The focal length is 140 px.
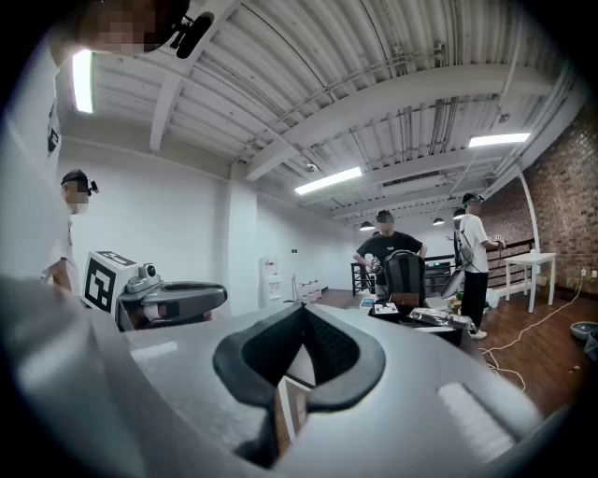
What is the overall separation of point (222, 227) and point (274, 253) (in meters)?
1.108

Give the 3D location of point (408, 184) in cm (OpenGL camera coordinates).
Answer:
(243.4, 118.8, -268.0)

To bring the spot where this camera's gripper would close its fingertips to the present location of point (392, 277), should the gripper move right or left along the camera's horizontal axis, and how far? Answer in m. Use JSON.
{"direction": "right", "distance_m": 0.621}

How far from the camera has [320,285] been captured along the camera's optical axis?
4.170 metres

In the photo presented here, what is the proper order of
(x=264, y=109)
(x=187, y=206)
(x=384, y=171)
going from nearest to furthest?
(x=264, y=109), (x=187, y=206), (x=384, y=171)

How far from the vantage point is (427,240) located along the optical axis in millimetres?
4394

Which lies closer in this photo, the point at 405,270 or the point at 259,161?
the point at 405,270

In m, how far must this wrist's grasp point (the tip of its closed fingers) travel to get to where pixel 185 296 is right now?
0.131

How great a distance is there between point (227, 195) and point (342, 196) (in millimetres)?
3254

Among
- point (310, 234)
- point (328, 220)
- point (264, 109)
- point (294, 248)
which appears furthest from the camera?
point (328, 220)

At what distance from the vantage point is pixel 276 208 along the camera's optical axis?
322.7 centimetres

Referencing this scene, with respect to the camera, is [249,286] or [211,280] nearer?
[211,280]

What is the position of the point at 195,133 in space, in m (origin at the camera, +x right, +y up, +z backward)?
(-1.597, 1.529, -1.527)

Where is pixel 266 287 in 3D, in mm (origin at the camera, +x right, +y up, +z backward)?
(-661, -943, -2469)

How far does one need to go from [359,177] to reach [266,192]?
211.0cm

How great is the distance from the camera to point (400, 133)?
5.536 ft

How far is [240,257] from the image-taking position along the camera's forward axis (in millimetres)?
2171

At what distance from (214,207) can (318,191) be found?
8.195 feet

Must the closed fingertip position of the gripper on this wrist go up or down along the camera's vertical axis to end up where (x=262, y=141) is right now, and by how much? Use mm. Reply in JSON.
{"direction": "up", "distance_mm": 1550}

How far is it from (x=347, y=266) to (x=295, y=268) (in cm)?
312.3

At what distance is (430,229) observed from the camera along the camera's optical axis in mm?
4333

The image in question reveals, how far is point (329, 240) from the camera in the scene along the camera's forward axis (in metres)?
4.918

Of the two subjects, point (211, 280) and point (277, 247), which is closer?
point (211, 280)

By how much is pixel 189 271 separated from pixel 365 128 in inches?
133.13

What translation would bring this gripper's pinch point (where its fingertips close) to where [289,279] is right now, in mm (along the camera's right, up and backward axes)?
(-314, -989, -3161)

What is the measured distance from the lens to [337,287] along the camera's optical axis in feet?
16.318

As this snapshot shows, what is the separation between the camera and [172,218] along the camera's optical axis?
63.39 inches
